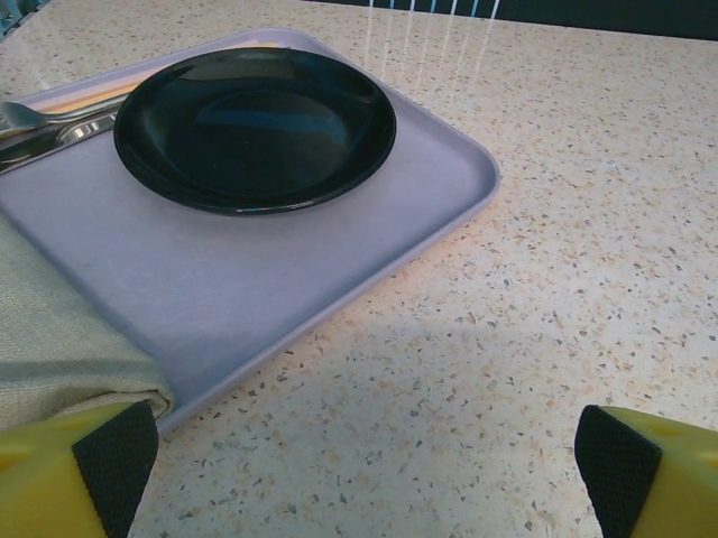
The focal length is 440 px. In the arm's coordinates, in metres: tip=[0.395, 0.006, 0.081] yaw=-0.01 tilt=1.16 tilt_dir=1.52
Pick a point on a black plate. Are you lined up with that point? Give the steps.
Black plate: at (256, 126)
Where the gripper would land if lowered straight down: (346, 500)
Offset right in the picture ~ -0.060 m
Offset up in the picture ~ 0.193 m
Picture right, in the arm's axes = (cos(yaw), sin(yaw)) = (cos(-0.01), sin(-0.01)) = (1.000, -0.010)
Picture up, in the arm's axes = (-sin(yaw), cos(yaw)) = (0.010, 1.000)
Move = offset right * picture right + offset up * picture up = -0.060 * (1.000, -0.010) + 0.193 * (0.010, 1.000) = (-0.058, 0.194) m
Target = tip + move = (0.395, 0.006) + (-0.058, 0.194) = (0.337, 0.200) m
Distance to move = sqrt((-0.058)**2 + 0.194**2) = 0.202 m
Lined up (within 0.02 m)? 0.202 >= 0.02, so no
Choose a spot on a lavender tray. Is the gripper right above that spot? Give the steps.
Lavender tray: at (370, 241)
Where the gripper would land if lowered straight down: (346, 500)
Offset right in the picture ~ 0.008 m
Offset up in the picture ~ 0.112 m
Picture right, in the arm's axes = (cos(yaw), sin(yaw)) = (cos(-0.01), sin(-0.01)) = (1.000, -0.010)
Picture up, in the arm's axes = (-sin(yaw), cos(yaw)) = (0.010, 1.000)
Move = offset right * picture right + offset up * picture up = 0.008 * (1.000, -0.010) + 0.112 * (0.010, 1.000) = (0.009, 0.112) m
Target = tip + move = (0.395, 0.006) + (0.009, 0.112) = (0.404, 0.118) m
Distance to move = sqrt(0.009**2 + 0.112**2) = 0.112 m
Lined up (within 0.02 m)? 0.112 >= 0.02, so no
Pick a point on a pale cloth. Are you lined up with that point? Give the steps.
Pale cloth: at (51, 360)
Where the gripper would land if lowered straight down: (346, 500)
Offset right in the picture ~ -0.100 m
Offset up in the picture ~ 0.033 m
Picture right, in the arm's axes = (cos(yaw), sin(yaw)) = (cos(-0.01), sin(-0.01)) = (1.000, -0.010)
Picture up, in the arm's axes = (-sin(yaw), cos(yaw)) = (0.010, 1.000)
Move = offset right * picture right + offset up * picture up = -0.100 * (1.000, -0.010) + 0.033 * (0.010, 1.000) = (-0.100, 0.034) m
Target = tip + move = (0.395, 0.006) + (-0.100, 0.034) = (0.295, 0.040) m
Distance to move = sqrt((-0.100)**2 + 0.034**2) = 0.106 m
Lined up (within 0.02 m)? 0.106 >= 0.02, so no
